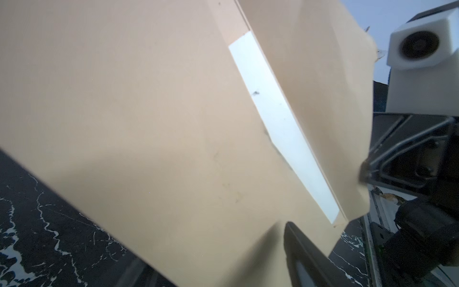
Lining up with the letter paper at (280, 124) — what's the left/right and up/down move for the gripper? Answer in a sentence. To line the gripper up with the letter paper at (280, 124), it should move 3.2 cm to the right and 5.4 cm up.
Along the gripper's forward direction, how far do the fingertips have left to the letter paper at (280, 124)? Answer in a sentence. Only counting the approach direction, the letter paper at (280, 124) is forward of the fingertip plane by 2.4 cm.
